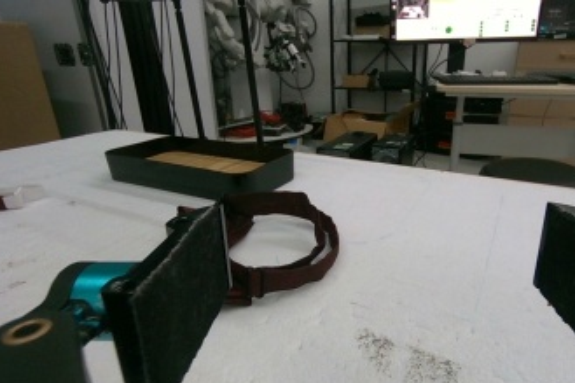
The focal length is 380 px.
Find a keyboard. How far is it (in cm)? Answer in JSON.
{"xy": [450, 79], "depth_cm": 147.8}
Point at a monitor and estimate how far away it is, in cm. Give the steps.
Location: (430, 21)
Opposite edges: (392, 20), (537, 20)
Size in the image = 537 - 392 = 145 px
Physical size: about 58.9 cm
Depth = focal length * physical size / size in the image = 380 * 58.9 / 145 = 154.4 cm
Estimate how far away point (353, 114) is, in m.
2.79
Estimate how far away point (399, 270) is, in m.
0.26
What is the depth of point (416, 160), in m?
2.72
